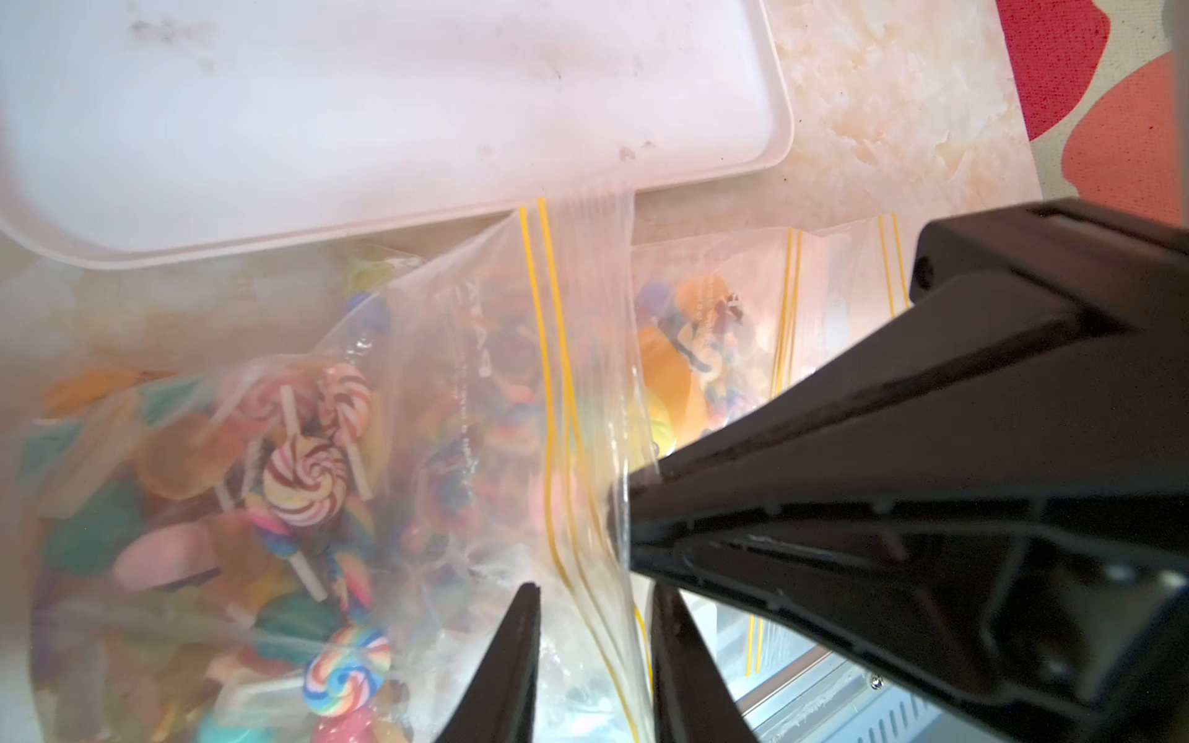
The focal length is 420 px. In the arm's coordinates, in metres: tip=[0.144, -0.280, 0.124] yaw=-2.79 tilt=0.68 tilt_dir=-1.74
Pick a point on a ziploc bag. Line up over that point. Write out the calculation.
Ziploc bag: pixel (291, 522)
Going straight down, the gripper lands at: (499, 501)
Error right in the picture ≈ -0.074 m
Error up in the picture ≈ 0.008 m, after correcting for the viewing angle (in raw pixels, the point is below the landing spot)
Picture right, in the arm's axes = (cos(yaw), sin(yaw)) = (cos(-2.79), sin(-2.79)) = (-0.939, -0.344)
Picture up, in the arm's axes = (-sin(yaw), cos(yaw)) = (0.344, -0.939)
Move = error right * picture right + error up * picture up = -0.074 * (-0.939, -0.344) + 0.008 * (0.344, -0.939) = (0.072, 0.018) m
Target = tip + move = (0.144, -0.280) + (0.072, 0.018) = (0.216, -0.262) m
Distance to move = sqrt(0.072^2 + 0.018^2) = 0.074 m
Already lined up (within 0.02 m)? 0.074 >= 0.02, so no
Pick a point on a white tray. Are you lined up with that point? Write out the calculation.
White tray: pixel (208, 127)
Going straight down, the gripper lands at: (499, 501)
Error right in the picture ≈ -0.122 m
Error up in the picture ≈ 0.148 m
Picture right, in the arm's axes = (cos(yaw), sin(yaw)) = (cos(-2.79), sin(-2.79)) = (-0.939, -0.344)
Picture up, in the arm's axes = (-sin(yaw), cos(yaw)) = (0.344, -0.939)
Move = error right * picture right + error up * picture up = -0.122 * (-0.939, -0.344) + 0.148 * (0.344, -0.939) = (0.165, -0.097) m
Target = tip + move = (0.144, -0.280) + (0.165, -0.097) = (0.309, -0.377) m
Distance to move = sqrt(0.165^2 + (-0.097)^2) = 0.191 m
Lined up (within 0.02 m)? 0.191 >= 0.02, so no
